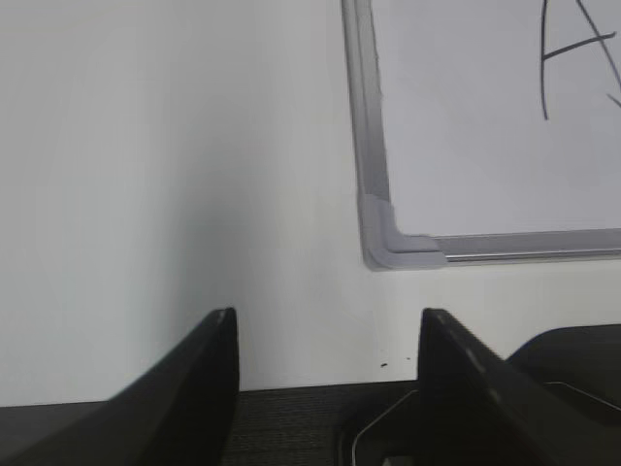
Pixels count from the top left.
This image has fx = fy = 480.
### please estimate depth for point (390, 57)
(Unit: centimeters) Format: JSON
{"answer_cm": 34.0}

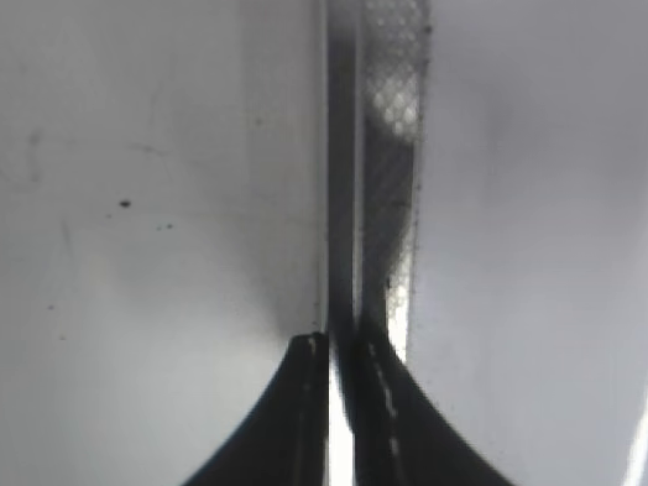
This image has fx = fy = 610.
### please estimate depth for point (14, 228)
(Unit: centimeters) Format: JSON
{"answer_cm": 11.3}

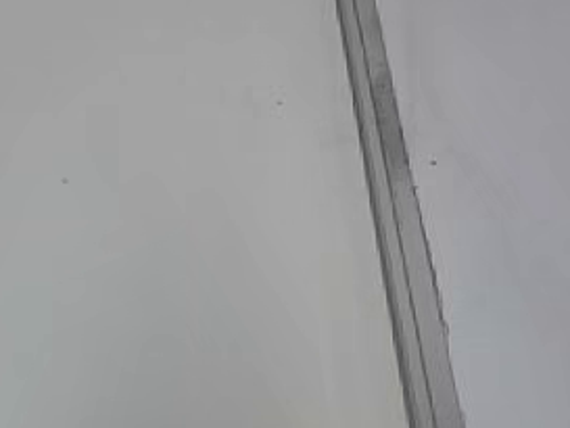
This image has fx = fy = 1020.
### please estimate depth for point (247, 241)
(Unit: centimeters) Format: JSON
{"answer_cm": 45.8}

